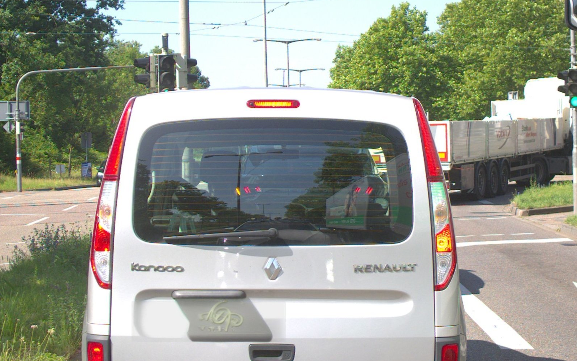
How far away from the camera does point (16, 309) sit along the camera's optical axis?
32.8 ft

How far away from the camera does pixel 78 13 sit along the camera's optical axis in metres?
73.3

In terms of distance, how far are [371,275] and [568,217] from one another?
21991mm

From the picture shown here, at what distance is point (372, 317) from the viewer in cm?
533

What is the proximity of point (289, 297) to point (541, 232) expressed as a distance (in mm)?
18148

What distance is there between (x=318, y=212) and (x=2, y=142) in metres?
74.3

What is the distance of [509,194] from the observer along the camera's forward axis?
3635 centimetres

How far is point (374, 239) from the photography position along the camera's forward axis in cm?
543

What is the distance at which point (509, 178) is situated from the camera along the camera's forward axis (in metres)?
36.0

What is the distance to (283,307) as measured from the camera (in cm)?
530

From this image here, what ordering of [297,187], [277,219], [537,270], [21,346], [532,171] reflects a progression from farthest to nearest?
[532,171] > [537,270] > [21,346] > [277,219] > [297,187]

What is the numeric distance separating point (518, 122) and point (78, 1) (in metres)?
42.5

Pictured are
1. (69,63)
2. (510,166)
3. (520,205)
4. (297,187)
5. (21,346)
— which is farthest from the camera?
(69,63)

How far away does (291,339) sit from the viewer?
532 cm

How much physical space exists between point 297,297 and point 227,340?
36cm

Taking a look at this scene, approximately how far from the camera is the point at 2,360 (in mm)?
7349

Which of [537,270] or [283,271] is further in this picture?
[537,270]

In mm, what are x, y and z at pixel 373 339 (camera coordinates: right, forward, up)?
(365, 5310, -676)

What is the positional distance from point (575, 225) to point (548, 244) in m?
2.51

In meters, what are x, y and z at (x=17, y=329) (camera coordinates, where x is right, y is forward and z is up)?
(-1.83, 8.40, -1.00)

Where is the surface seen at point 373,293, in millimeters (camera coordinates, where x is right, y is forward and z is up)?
(361, 5301, -481)

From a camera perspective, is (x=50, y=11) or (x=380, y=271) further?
(x=50, y=11)

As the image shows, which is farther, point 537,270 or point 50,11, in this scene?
point 50,11
